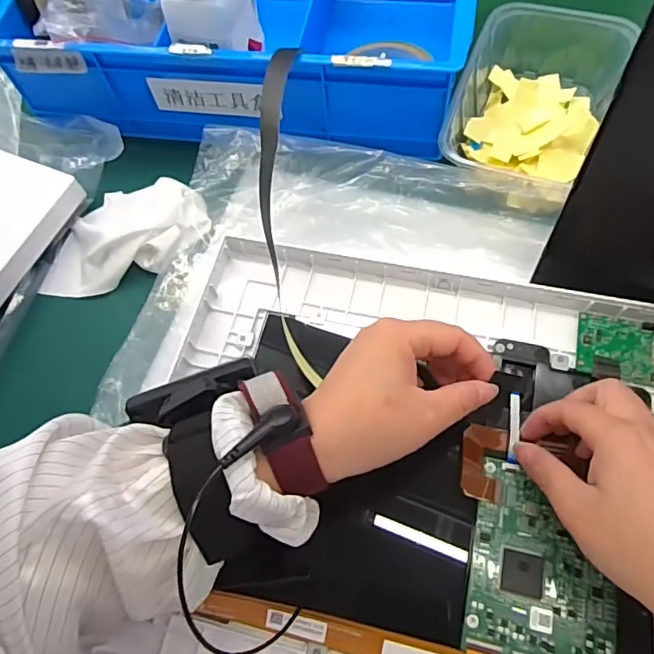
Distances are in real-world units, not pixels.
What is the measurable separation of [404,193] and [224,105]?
15.5cm

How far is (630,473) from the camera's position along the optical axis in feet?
0.764

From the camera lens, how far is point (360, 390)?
0.244 meters

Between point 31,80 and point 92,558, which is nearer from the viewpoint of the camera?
point 92,558

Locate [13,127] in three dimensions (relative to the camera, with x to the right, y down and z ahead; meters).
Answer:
(-0.262, -0.166, 0.453)

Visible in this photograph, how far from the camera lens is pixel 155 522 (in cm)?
23.0

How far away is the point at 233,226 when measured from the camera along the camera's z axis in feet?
1.280

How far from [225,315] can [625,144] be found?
9.81 inches

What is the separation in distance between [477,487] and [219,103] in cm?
32.3

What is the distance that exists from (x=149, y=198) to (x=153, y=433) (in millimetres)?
212

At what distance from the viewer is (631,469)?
234 millimetres

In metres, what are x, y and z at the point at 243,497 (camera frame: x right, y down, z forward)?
(-0.033, 0.068, 0.216)

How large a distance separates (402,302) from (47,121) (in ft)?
1.098

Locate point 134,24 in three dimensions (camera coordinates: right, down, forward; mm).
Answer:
(-161, -252, 452)

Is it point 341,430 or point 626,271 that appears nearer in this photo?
point 341,430

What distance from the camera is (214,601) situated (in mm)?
275

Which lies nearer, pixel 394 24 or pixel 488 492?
pixel 488 492

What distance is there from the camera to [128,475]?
0.775 ft

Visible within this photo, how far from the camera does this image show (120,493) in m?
0.230

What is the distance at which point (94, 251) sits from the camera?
0.390 m

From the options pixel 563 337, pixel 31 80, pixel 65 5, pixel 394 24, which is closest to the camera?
pixel 563 337

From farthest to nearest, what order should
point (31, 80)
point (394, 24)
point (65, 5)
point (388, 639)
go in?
point (394, 24), point (31, 80), point (65, 5), point (388, 639)

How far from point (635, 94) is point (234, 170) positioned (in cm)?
25.2
